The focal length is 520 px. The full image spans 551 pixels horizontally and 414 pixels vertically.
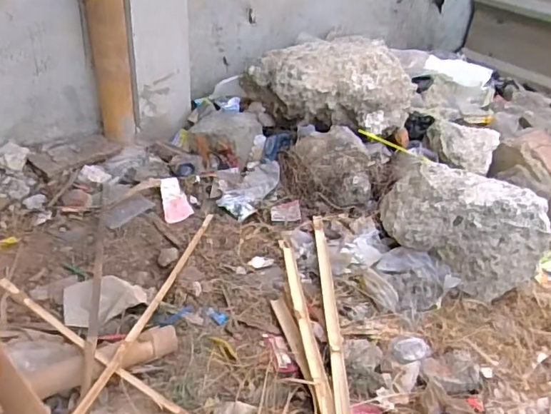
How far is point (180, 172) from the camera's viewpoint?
1.377 meters

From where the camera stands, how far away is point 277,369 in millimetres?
952

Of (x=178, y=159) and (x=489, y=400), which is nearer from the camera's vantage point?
(x=489, y=400)

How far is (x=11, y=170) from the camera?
4.292 feet

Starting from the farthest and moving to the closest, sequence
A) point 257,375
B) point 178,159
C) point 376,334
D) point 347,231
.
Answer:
point 178,159, point 347,231, point 376,334, point 257,375

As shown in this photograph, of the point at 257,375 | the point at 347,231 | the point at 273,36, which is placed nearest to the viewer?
the point at 257,375

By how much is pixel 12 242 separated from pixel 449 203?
3.097ft

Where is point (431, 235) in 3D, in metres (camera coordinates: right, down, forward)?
(0.335, 0.060, 1.126)

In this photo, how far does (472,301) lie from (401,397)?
311 mm

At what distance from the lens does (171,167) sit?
4.596 ft

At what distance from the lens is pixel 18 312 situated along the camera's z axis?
1014 millimetres

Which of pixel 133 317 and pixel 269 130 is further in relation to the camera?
pixel 269 130

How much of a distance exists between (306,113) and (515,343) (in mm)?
752

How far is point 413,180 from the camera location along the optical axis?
1.244 m

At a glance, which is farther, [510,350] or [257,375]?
[510,350]

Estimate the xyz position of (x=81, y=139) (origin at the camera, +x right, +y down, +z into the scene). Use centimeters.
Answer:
(-53.3, -18.6, 144.3)

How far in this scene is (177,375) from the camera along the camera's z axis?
2.988ft

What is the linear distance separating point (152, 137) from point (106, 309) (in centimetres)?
64.4

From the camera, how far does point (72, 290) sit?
3.408ft

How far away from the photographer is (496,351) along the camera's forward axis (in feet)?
3.417

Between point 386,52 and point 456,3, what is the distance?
74.1 centimetres

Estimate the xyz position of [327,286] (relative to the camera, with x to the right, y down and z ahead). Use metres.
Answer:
(0.108, 0.167, 1.098)

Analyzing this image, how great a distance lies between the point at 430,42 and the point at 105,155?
4.356ft
